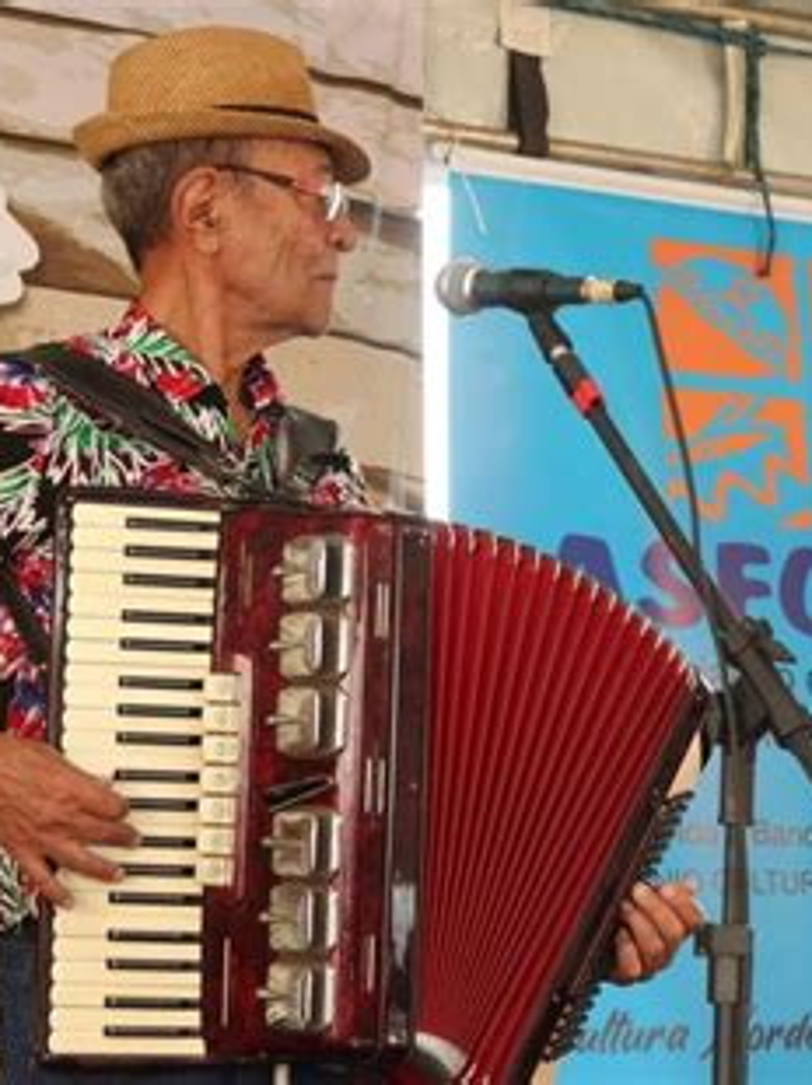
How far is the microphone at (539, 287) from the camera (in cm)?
448.4
